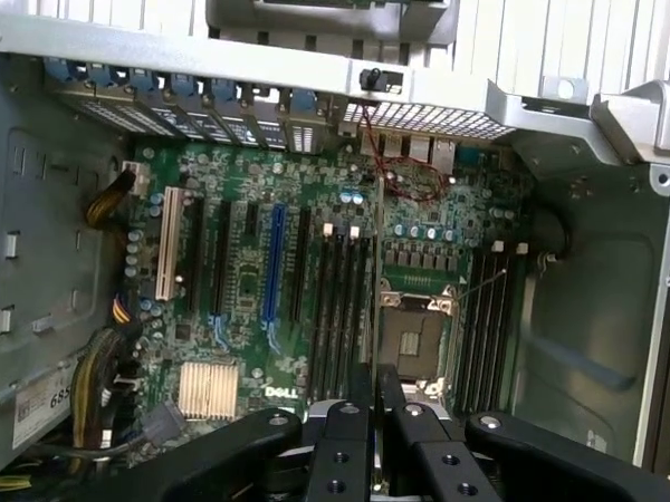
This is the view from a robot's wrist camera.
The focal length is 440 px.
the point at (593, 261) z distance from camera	285 millimetres
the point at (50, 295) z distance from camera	260 millimetres
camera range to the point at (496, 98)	210 millimetres
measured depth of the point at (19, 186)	222 millimetres
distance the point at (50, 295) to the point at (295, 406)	196 millimetres
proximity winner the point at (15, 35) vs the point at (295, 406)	The point at (15, 35)
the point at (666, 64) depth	384 millimetres
